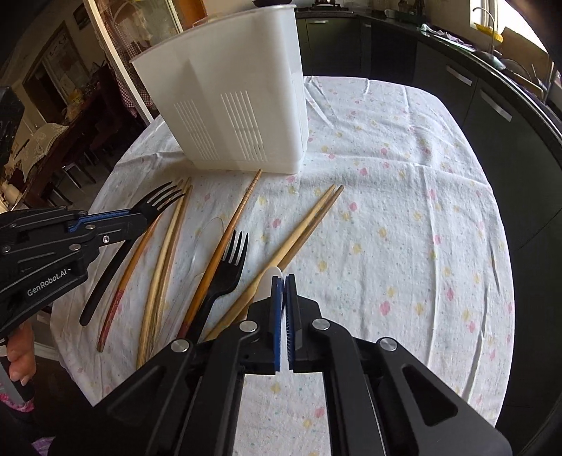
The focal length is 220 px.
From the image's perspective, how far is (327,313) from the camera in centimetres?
14.5

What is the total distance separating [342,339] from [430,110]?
374 millimetres

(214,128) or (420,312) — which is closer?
(420,312)

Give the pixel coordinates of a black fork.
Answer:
[154, 205]

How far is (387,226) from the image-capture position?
169 mm

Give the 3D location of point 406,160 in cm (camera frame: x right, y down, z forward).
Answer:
(13.9, -7.8, 19.9)

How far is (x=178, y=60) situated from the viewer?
0.366 feet

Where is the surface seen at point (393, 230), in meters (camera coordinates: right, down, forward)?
(0.097, -0.001, 0.166)

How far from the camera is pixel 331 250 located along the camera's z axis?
0.17 meters

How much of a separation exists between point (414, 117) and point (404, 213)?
18.5 centimetres

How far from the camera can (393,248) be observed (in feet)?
0.52

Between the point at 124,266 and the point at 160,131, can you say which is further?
the point at 160,131

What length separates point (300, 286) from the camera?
0.519 feet

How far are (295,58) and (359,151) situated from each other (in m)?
0.12

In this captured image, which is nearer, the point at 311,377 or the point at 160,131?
the point at 311,377

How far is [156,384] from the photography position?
5.0 cm

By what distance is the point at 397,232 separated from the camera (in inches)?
6.48

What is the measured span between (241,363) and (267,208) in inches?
5.85
